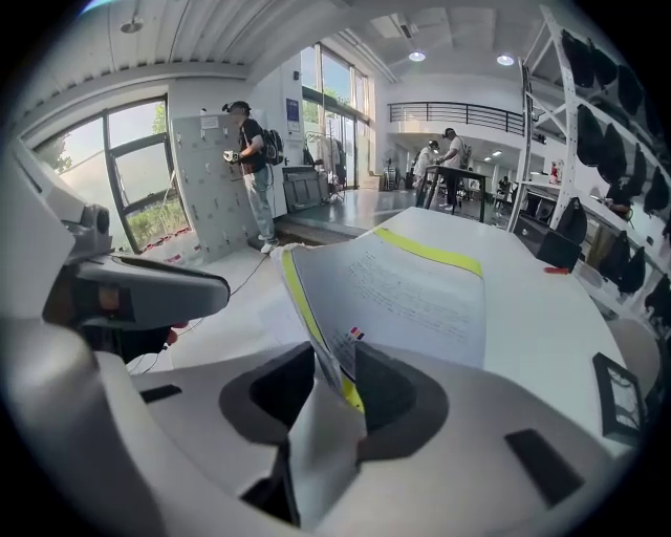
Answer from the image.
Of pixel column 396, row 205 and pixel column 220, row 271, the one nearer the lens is pixel column 220, row 271.
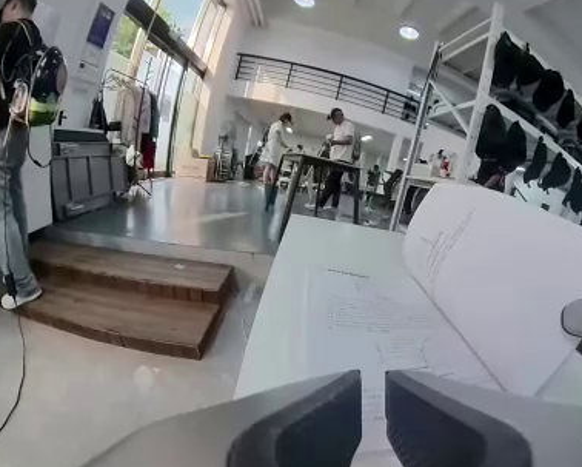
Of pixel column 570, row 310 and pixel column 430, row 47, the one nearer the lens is pixel column 570, row 310.
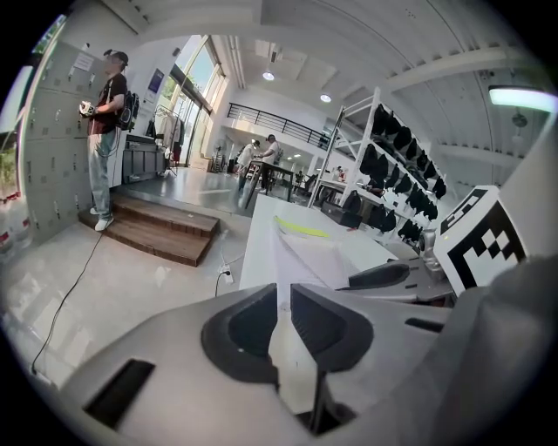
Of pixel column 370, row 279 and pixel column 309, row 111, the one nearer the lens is pixel column 370, row 279.
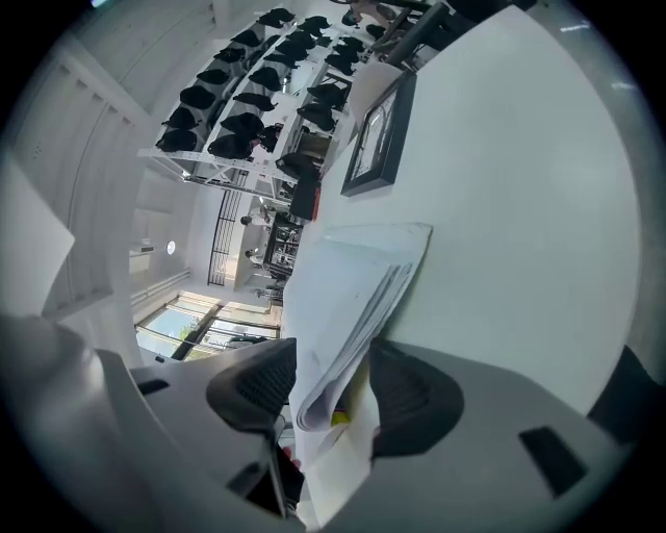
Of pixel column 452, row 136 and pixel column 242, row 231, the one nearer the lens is pixel column 452, row 136.
